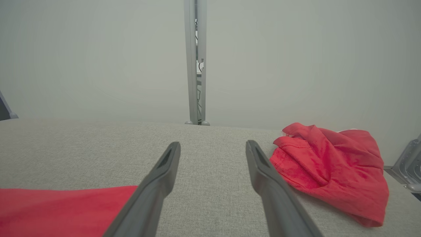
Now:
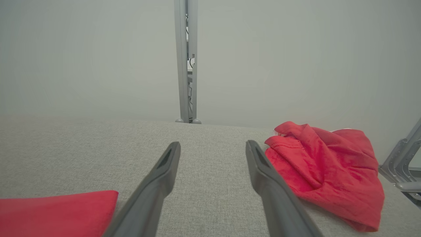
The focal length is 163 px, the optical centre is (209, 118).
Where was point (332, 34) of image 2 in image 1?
[338, 36]
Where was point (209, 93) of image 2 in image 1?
[217, 96]
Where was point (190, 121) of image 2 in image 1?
[199, 123]
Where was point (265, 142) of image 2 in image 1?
[274, 142]
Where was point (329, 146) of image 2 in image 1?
[335, 146]
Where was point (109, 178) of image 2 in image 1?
[130, 175]
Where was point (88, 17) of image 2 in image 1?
[103, 26]
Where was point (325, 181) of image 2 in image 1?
[332, 178]
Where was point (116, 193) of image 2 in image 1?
hidden
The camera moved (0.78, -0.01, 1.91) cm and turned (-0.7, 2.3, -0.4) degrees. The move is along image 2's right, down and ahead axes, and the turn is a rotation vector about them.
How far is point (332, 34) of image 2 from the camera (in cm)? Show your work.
In image 1: (338, 36)
Lens distortion: too large to triangulate
Depth by eye ≈ 51.5 cm
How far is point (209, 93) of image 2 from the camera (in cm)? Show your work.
In image 1: (217, 96)
Lens distortion: small
Without the rotation = (217, 96) rotated by (0.7, -2.3, 0.4) degrees = (211, 94)
Parallax in x = 211 - 209 = 2 px, too small to triangulate
Depth by eye ≈ 64.6 cm
